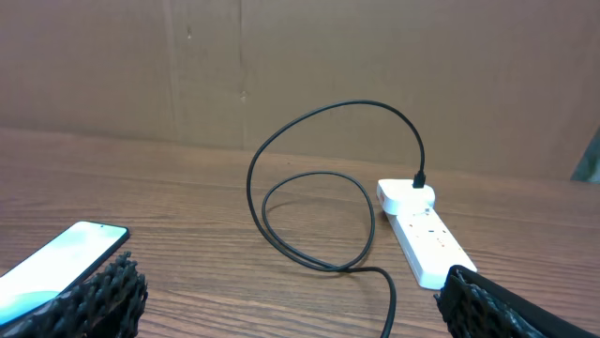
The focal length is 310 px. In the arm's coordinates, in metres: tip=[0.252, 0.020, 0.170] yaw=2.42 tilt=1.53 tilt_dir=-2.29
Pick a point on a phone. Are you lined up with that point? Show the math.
Phone: pixel (63, 263)
Spot straight below the gripper: below the picture
Error right in the picture: about -0.243 m
Error up in the picture: about 0.171 m
Picture right, in the arm's axes = (cos(yaw), sin(yaw)) = (cos(2.42), sin(2.42)) = (-0.751, 0.661)
Picture up, in the arm's axes = (-sin(yaw), cos(yaw)) = (-0.661, -0.751)
Move = error right * picture right + error up * picture up = -0.243 * (-0.751, 0.661) + 0.171 * (-0.661, -0.751) = (0.069, -0.289) m
New position = tip + move = (0.252, 0.020) + (0.069, -0.289) = (0.321, -0.269) m
Distance to move = sqrt(0.069^2 + (-0.289)^2) = 0.297 m
Lined up (within 0.02 m)? 0.297 >= 0.02, so no
